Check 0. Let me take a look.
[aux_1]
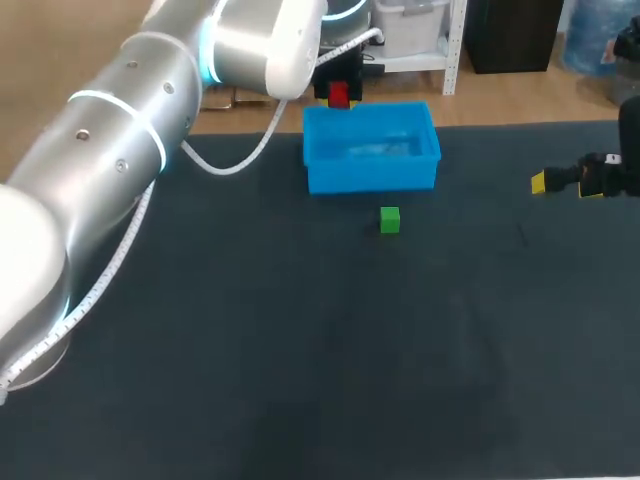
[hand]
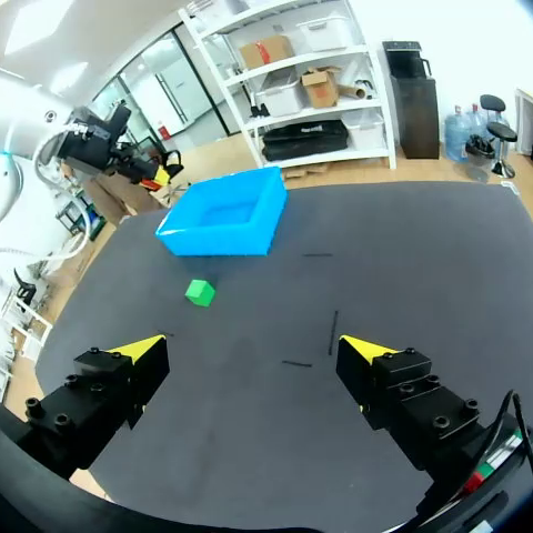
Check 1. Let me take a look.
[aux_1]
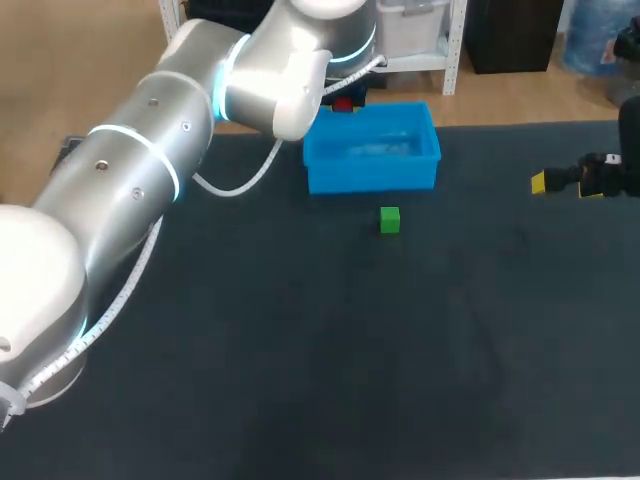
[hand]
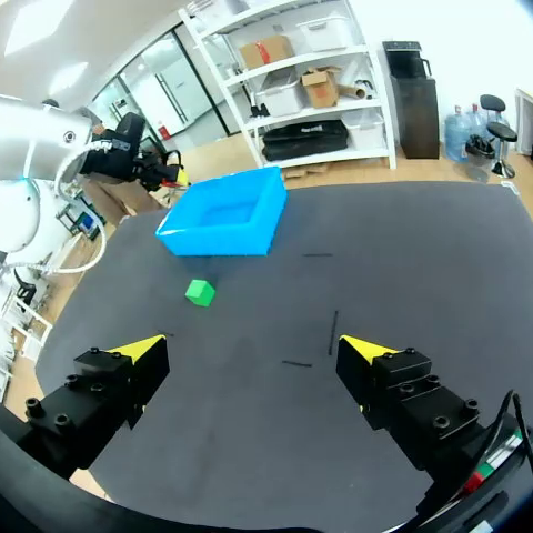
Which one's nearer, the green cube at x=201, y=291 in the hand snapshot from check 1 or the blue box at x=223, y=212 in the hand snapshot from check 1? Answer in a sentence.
The green cube is nearer the lens.

